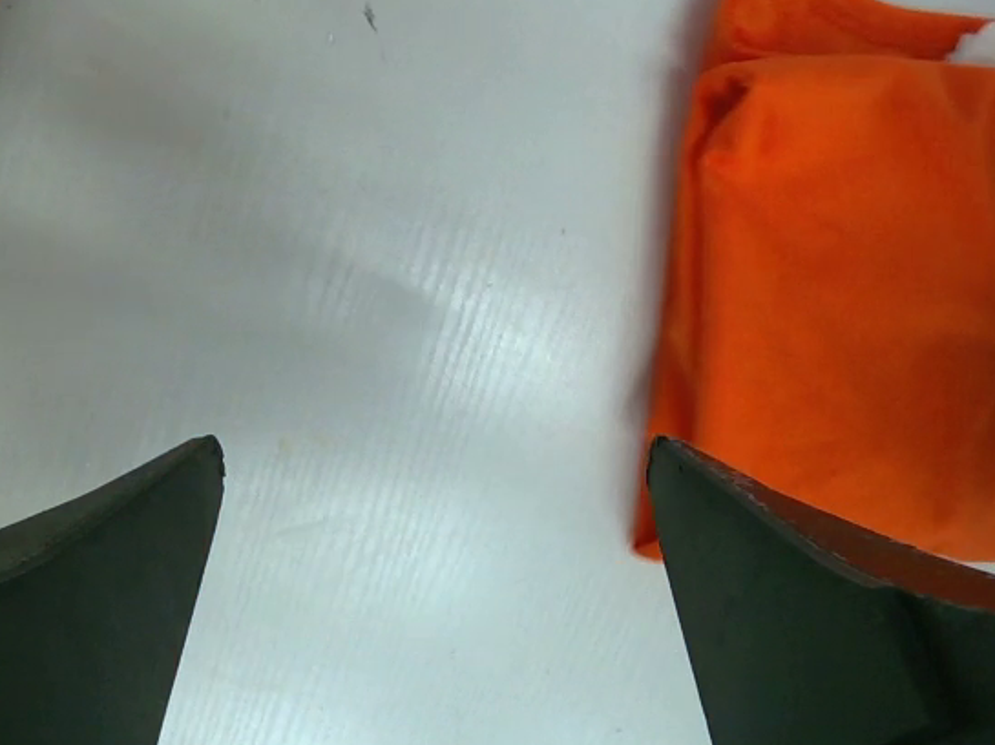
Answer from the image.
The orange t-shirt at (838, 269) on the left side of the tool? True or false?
False.
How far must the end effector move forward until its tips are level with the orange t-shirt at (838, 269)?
10.6 centimetres.
